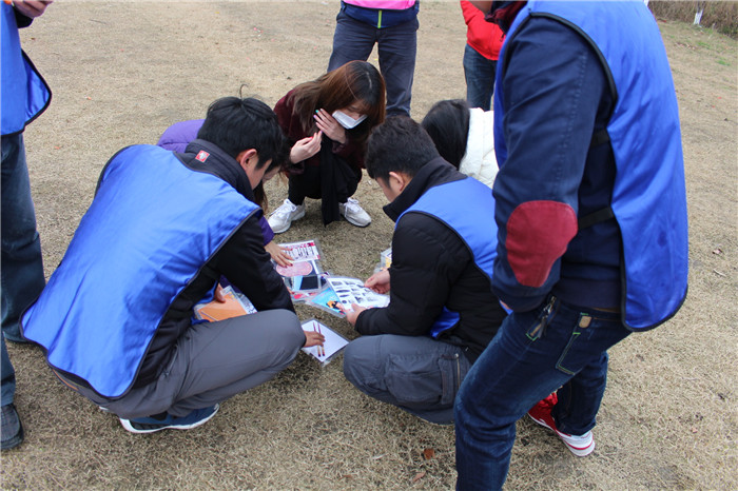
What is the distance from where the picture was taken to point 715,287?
296 cm

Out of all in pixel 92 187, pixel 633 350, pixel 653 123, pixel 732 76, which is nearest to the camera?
pixel 653 123

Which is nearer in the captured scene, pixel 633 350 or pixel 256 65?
pixel 633 350

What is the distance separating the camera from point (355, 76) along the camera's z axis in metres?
2.62

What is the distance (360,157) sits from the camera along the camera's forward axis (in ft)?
9.94

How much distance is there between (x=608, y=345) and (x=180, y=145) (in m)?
1.93

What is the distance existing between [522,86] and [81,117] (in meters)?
3.93

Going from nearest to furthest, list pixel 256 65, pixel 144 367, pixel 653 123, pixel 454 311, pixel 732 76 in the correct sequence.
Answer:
pixel 653 123 < pixel 144 367 < pixel 454 311 < pixel 256 65 < pixel 732 76

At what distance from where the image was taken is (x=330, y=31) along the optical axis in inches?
268

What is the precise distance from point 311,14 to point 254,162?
6285 millimetres

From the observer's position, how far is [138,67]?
4977 mm

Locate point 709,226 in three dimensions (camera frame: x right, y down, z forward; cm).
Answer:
(232, -13, 356)

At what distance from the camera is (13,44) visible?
1.62 metres

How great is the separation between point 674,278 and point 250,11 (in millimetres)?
7201

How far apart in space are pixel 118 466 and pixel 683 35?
10.3 meters

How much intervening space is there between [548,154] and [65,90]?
180 inches

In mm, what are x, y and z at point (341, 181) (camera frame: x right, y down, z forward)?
(-161, -368, 3010)

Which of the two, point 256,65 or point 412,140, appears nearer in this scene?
point 412,140

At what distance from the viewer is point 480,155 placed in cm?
235

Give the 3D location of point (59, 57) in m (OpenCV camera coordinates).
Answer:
(-2.97, -1.80, 5.00)

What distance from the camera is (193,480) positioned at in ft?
5.69

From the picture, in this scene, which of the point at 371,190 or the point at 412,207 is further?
the point at 371,190

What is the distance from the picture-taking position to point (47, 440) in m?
1.81
